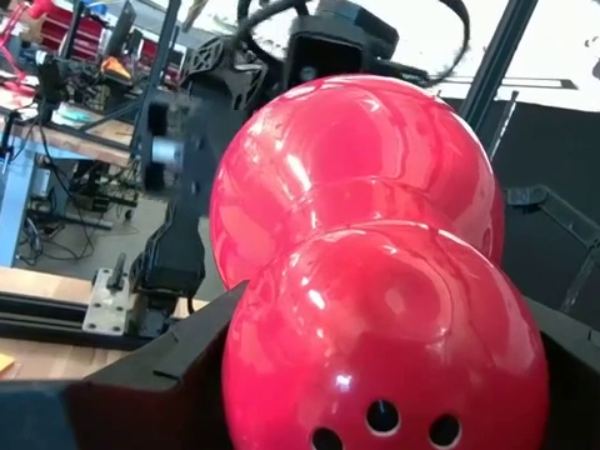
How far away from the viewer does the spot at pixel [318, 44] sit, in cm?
Maybe 22.2cm.

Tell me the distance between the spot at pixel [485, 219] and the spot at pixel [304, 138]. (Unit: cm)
~5.2cm

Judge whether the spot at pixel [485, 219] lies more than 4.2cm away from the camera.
Yes

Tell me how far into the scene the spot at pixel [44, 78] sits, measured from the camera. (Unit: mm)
Its depth is about 1852mm.

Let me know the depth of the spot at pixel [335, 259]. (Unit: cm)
6.8cm, roughly.

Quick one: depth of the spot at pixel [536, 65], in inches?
Close to 128.5in.

